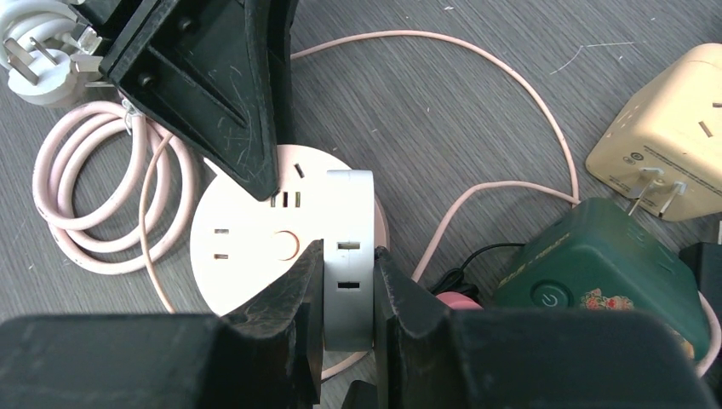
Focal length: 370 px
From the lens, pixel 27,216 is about 9.2 inches away.
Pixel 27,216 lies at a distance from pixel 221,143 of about 6.5 inches.
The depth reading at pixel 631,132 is 6.7 inches.
